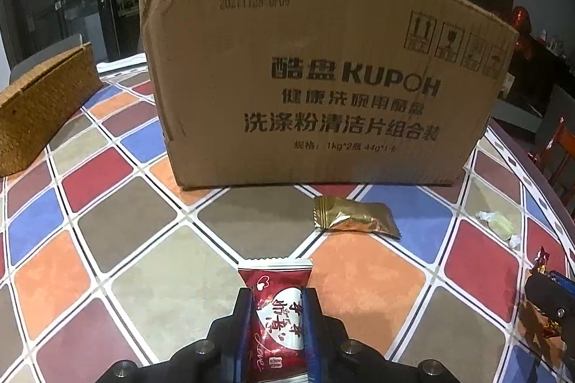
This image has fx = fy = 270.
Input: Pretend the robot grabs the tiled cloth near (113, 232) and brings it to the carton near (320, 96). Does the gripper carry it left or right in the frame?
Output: right
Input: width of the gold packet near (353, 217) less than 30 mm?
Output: Yes
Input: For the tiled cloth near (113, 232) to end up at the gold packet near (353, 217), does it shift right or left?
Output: right
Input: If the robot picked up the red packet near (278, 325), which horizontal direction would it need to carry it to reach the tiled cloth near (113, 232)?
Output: left
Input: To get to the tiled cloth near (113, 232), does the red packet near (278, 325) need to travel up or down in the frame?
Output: up
